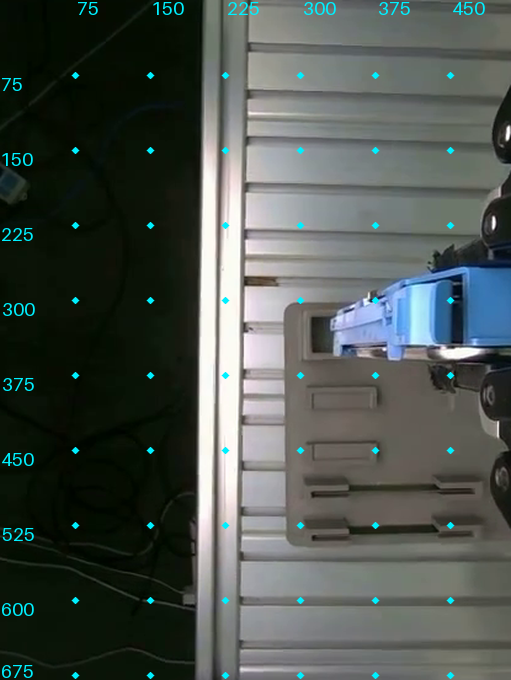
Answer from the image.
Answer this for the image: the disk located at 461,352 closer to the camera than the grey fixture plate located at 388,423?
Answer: Yes.
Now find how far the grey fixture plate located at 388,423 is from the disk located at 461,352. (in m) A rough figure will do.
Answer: 0.3 metres.
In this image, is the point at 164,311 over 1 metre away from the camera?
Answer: Yes.
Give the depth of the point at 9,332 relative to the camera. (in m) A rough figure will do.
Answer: 1.2 metres.
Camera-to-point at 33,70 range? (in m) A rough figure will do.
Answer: 1.3 metres.
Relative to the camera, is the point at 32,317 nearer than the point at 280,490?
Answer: No.
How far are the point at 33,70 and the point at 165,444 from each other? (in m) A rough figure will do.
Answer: 1.0 metres.
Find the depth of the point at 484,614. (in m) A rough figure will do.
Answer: 0.4 metres.
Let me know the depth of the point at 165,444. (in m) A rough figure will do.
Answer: 1.3 metres.
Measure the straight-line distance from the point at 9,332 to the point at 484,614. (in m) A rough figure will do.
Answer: 1.2 metres.
